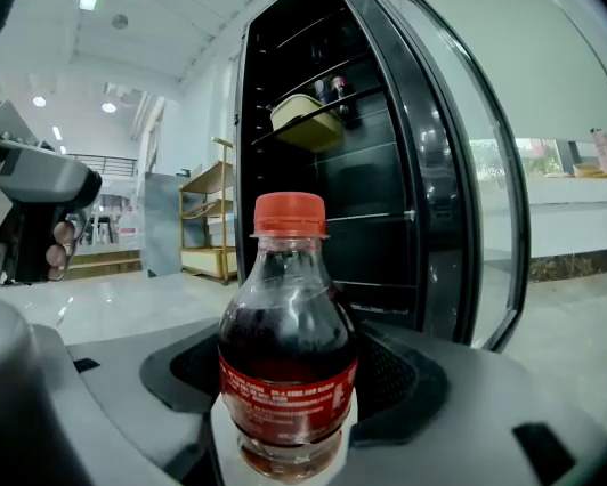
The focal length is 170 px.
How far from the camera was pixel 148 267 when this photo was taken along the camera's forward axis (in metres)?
1.015

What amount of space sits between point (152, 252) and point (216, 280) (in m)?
0.621

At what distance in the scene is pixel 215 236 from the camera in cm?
139.0

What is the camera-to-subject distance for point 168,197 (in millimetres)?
1118

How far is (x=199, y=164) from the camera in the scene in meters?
1.482

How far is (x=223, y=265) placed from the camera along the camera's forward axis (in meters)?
0.894

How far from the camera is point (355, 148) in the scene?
1.619 feet

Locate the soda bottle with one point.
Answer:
[289, 353]

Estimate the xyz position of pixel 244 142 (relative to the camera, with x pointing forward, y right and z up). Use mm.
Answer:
(352, -137, 238)

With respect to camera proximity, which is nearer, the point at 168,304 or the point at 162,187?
the point at 168,304

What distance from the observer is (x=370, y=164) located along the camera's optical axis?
478mm

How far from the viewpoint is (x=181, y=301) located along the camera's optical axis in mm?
623

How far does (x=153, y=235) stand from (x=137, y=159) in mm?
6566

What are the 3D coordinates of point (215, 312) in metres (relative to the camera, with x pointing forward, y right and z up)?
(0.547, -0.309, -0.249)

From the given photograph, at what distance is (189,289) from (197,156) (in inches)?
57.03

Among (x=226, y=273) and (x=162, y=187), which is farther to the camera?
(x=162, y=187)

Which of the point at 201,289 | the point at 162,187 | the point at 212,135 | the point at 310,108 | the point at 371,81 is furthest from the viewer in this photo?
the point at 212,135

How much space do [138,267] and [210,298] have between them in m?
1.339
